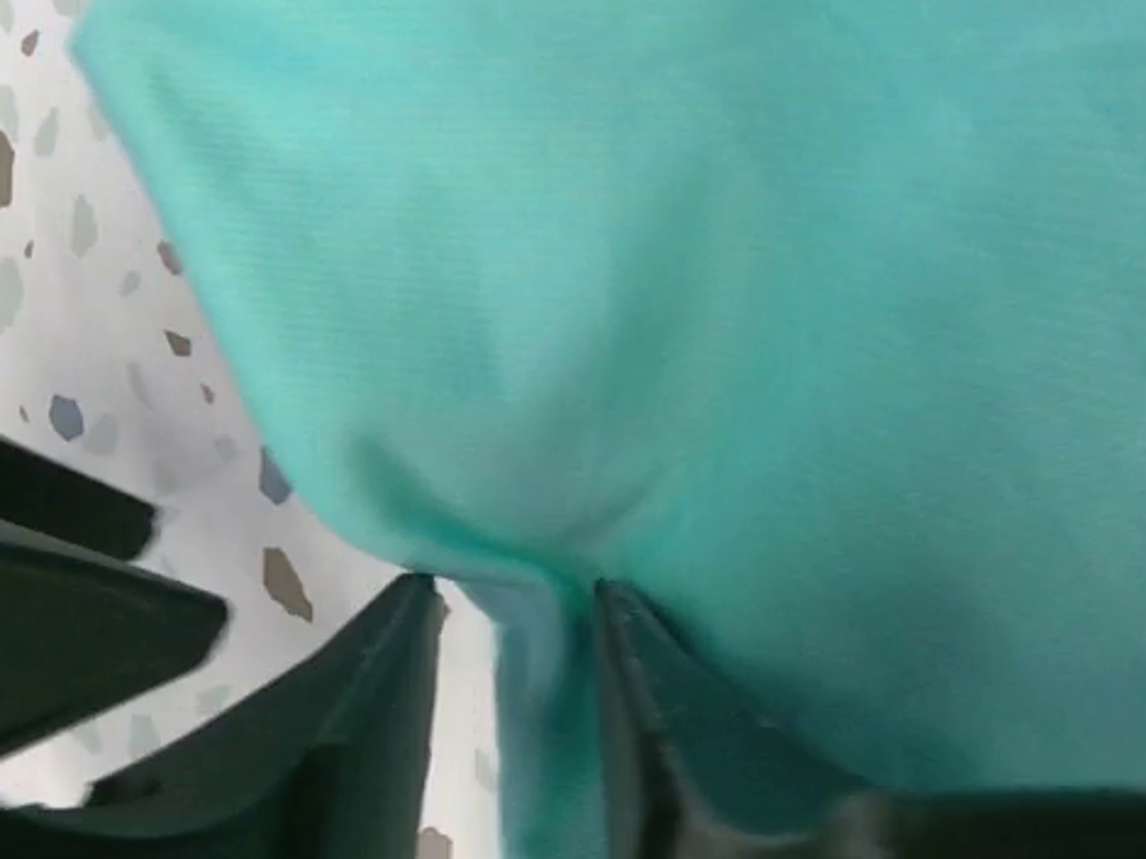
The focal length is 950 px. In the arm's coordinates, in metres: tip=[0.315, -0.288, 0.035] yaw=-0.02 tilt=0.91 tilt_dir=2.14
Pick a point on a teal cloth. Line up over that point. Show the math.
Teal cloth: pixel (798, 240)
Where the gripper would land: (514, 599)
Gap right in the picture ≈ 0.044 m
Gap up in the picture ≈ 0.053 m
Picture right, in the arm's axes = (cos(yaw), sin(yaw)) = (cos(-0.02), sin(-0.02)) = (1.000, -0.020)
Picture up, in the arm's axes = (-sin(yaw), cos(yaw)) = (0.020, 1.000)
Move = gap right × picture right + gap up × picture up = 0.044 × (1.000, -0.020) + 0.053 × (0.020, 1.000) = (0.045, 0.052) m
Goal = tip + move = (0.315, -0.288) + (0.045, 0.052) = (0.360, -0.236) m
Length of the move = √(0.045² + 0.052²) = 0.069 m
Lined up already (within 0.02 m)? 0.069 ≥ 0.02, so no
